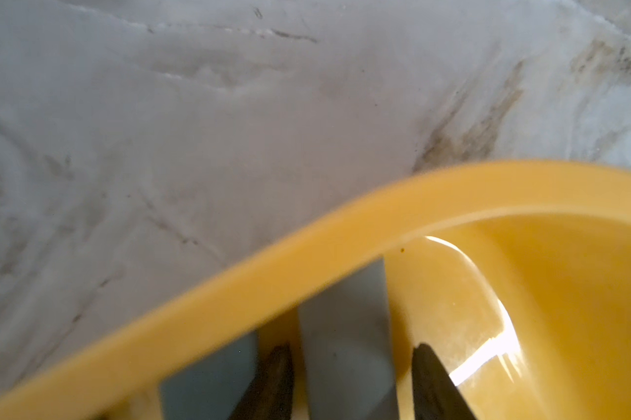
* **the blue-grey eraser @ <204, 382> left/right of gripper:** Left.
